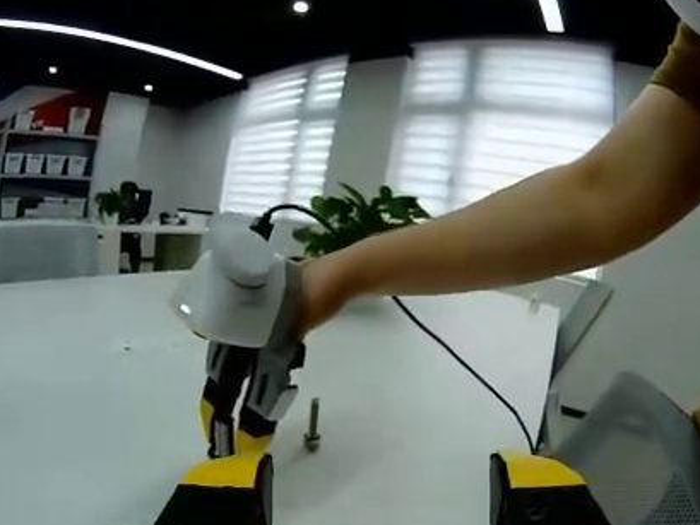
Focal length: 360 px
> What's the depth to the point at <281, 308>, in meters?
0.238 m
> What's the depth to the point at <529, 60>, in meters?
2.259 m
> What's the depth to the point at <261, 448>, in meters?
0.263 m
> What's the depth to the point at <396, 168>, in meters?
2.918 m
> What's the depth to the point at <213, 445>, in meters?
0.280 m
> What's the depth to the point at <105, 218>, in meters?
2.412 m
